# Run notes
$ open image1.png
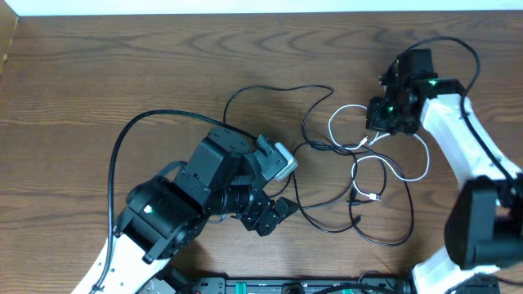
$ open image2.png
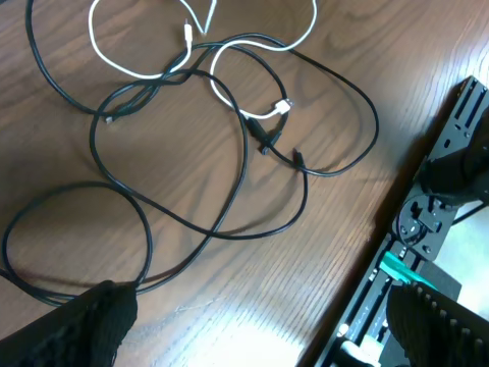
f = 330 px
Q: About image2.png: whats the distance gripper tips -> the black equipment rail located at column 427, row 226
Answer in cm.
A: 35.5 centimetres from the fingertips.
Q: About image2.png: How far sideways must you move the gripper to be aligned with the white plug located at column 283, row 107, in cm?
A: My estimate is 2.4 centimetres right.
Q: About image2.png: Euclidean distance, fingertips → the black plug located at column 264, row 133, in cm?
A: roughly 31.7 centimetres
